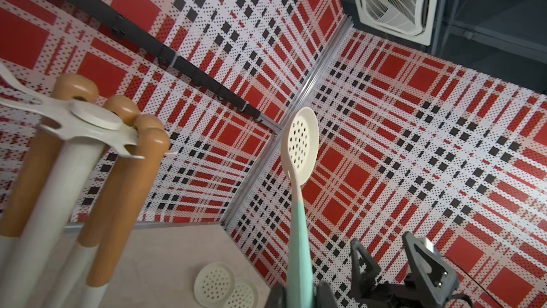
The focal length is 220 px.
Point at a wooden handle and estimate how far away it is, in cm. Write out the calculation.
Location: (154, 141)
Opposite edges: (95, 287), (158, 128)
Span in the image = sqrt((158 - 95)^2 + (287 - 128)^2) = 171 px
True span: about 12.5 cm
Distance = focal length * true span / span in the image = 220 * 12.5 / 171 = 16.1 cm
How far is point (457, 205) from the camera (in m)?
0.625
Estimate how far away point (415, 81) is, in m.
0.724
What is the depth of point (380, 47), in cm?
79.4
